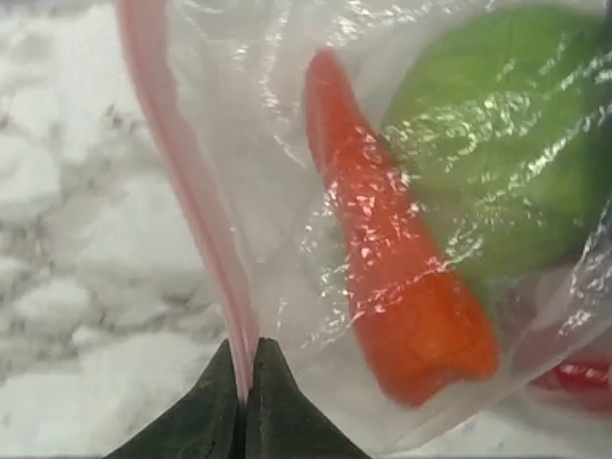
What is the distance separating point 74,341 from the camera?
1.059ft

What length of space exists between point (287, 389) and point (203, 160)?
25.9cm

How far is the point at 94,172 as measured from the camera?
35.5 centimetres

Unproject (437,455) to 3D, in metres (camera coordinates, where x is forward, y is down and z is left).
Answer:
(0.292, 0.107, -0.062)

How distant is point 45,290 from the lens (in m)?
0.334

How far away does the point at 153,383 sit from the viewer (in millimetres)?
313

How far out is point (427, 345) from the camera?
19.6cm

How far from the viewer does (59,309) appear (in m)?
0.329

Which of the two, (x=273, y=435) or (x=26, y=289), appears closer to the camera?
(x=273, y=435)

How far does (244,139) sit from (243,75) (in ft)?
0.133

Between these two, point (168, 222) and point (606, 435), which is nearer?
point (606, 435)

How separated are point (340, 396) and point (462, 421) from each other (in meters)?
0.059

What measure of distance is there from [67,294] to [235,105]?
0.461ft

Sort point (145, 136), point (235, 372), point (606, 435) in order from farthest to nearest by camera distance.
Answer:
point (145, 136), point (606, 435), point (235, 372)

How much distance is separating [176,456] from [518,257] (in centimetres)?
16.8

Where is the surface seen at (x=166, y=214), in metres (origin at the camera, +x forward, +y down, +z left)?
(0.343, -0.008, 0.077)

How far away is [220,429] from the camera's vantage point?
0.296 ft

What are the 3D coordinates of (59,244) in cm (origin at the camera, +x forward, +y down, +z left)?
(34.2, 0.8, 13.7)

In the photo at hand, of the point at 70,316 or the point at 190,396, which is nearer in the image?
the point at 190,396

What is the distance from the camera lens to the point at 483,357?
0.198 m

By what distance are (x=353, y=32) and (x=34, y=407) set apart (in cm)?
27.2

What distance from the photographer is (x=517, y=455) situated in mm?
290

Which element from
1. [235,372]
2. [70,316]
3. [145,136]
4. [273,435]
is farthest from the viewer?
[145,136]
